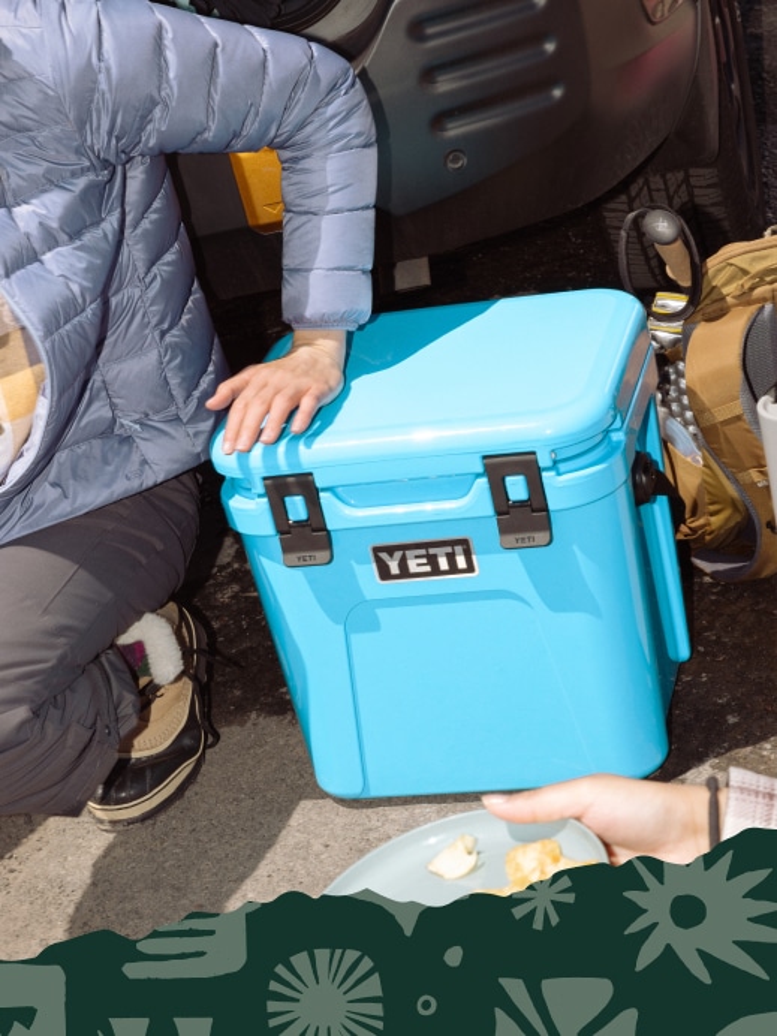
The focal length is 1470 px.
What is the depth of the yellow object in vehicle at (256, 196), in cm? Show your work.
Opposite edges: (254, 152), (266, 233)
Real span ≈ 13.5 cm
Span in pixels = sqrt((266 - 254)^2 + (233 - 152)^2) = 82 px
Depth = focal length * real span / span in pixels = 1470 * 13.5 / 82 = 242.0 cm
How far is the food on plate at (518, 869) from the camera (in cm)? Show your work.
Opposite edges: (436, 856), (596, 863)
Real span ≈ 17.5 cm
Span in pixels = sqrt((596 - 436)^2 + (863 - 856)^2) = 160 px
Depth = focal length * real span / span in pixels = 1470 * 17.5 / 160 = 160.8 cm
